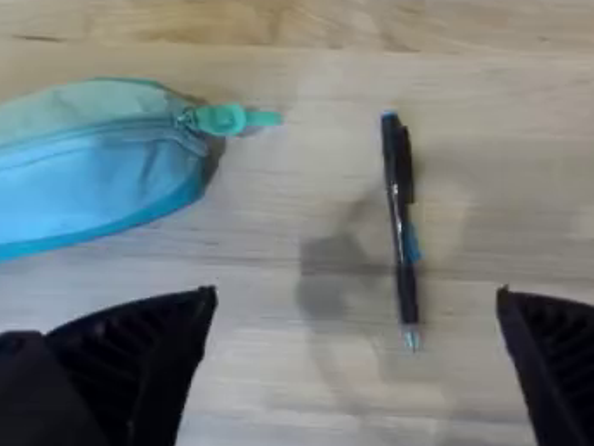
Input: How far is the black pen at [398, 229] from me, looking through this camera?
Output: From where the picture was taken, the black pen at [398, 229] is about 0.382 m away.
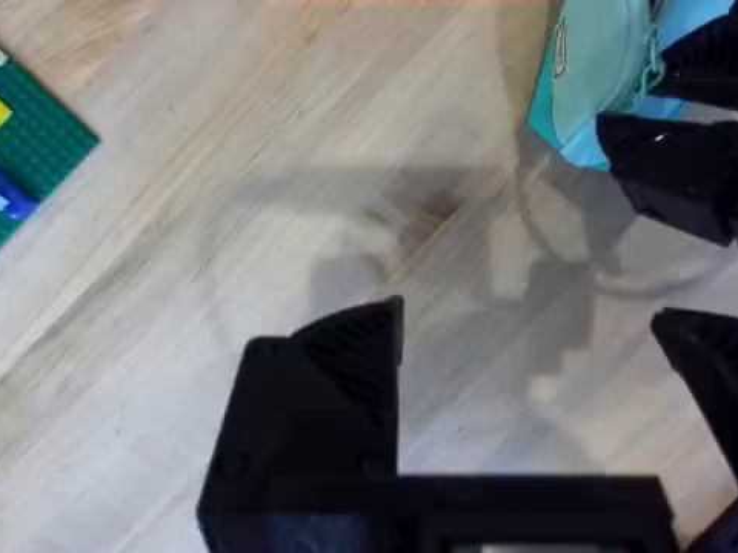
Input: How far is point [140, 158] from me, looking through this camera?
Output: From where the picture was taken, point [140, 158] is about 0.380 m away.
